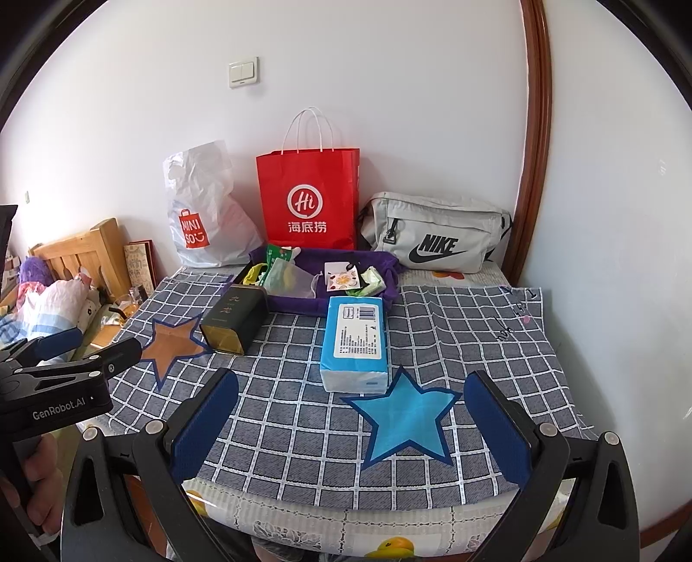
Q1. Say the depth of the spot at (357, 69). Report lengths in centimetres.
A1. 49.5 cm

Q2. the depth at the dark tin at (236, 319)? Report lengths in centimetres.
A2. 39.8 cm

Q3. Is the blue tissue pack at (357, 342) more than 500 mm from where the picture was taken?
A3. no

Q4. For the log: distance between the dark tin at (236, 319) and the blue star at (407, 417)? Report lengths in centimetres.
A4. 29.6 cm

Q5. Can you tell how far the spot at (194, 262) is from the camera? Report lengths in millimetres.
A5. 636 mm

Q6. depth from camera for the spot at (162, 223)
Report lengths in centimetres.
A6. 75.8 cm

